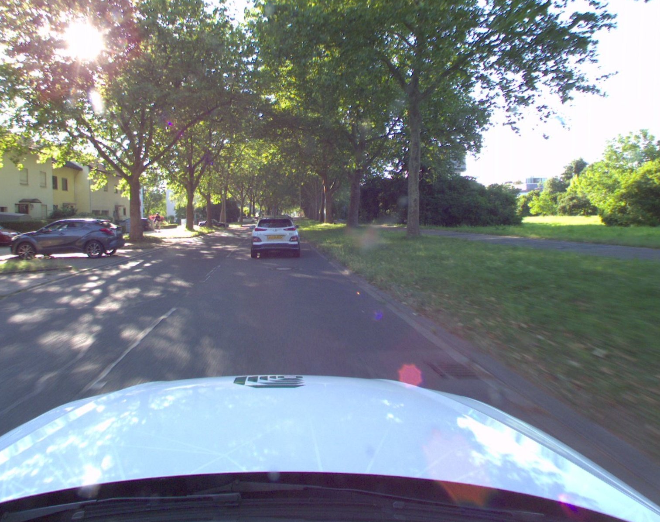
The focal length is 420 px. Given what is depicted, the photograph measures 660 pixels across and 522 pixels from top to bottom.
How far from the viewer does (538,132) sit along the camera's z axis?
19.3 m

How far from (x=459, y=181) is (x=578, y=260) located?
118 ft

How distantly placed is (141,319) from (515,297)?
18.5 ft

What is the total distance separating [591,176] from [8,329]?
270 feet

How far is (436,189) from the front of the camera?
44.0 m

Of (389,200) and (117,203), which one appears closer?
(389,200)

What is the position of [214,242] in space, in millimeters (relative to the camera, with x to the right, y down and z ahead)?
(-6998, -1063, 24423)

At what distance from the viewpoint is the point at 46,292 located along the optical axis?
8160mm

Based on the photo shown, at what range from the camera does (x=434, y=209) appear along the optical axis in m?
42.2

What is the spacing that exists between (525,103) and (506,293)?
1294 cm

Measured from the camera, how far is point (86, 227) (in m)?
15.0

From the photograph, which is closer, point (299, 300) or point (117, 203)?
point (299, 300)

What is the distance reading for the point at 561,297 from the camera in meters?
6.81

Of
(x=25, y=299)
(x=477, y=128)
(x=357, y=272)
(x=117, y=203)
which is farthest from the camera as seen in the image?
(x=117, y=203)

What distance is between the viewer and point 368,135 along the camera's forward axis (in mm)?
35357

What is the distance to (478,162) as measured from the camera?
31842 mm

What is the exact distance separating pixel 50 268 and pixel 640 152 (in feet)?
253

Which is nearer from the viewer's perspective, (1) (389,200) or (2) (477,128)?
(2) (477,128)

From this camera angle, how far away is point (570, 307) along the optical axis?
6.12 meters

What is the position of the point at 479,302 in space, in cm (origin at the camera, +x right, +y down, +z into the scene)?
(213, 57, 683)

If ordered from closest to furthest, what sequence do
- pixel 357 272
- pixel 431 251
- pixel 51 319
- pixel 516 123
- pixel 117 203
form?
pixel 51 319, pixel 357 272, pixel 431 251, pixel 516 123, pixel 117 203

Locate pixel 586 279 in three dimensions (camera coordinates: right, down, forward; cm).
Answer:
(414, 25, 788)

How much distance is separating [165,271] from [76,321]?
5.85 metres
